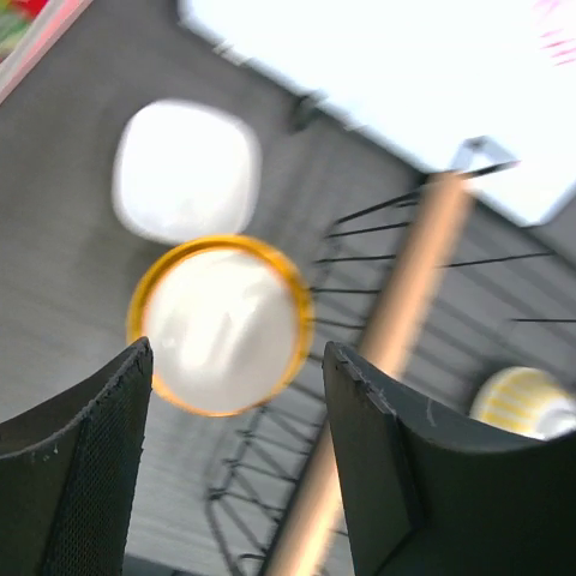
**Question:** Within the frame, could more equal-width items be lined up side by side to the right of the pale bowl at pixel 186,168 than to its left?
**Answer:** yes

**Question:** If this photo were rotated 360 degrees, which side would the dish rack at pixel 430,256 be on, left or right?
**Answer:** right

